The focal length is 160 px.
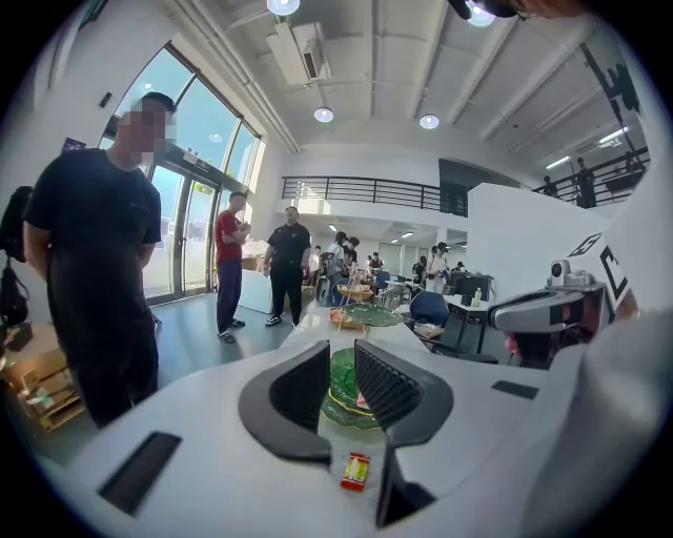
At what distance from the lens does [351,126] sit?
420.4 centimetres

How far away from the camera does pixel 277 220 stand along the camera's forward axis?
4813 mm

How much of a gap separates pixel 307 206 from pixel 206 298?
11.736 feet

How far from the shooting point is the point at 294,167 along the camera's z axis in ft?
15.337

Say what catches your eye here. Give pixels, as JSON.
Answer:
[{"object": "red packet", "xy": [355, 473]}]

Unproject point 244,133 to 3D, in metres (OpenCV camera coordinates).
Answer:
(-2.336, -3.294, 2.966)

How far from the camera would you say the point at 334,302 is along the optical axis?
2.306 m

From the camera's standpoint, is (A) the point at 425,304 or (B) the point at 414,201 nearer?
(A) the point at 425,304

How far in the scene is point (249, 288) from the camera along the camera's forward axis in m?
2.705

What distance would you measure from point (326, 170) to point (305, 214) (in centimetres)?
155.4

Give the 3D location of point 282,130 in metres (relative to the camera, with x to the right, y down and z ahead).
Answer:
(-1.564, -3.808, 3.575)

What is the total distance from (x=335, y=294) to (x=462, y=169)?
5.915 metres

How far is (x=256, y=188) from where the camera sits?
362.2 cm

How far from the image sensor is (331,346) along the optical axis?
2.147ft

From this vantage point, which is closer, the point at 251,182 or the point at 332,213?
the point at 251,182

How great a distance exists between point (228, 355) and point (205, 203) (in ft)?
9.467

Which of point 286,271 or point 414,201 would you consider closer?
point 286,271

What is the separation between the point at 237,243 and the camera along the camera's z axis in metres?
1.633
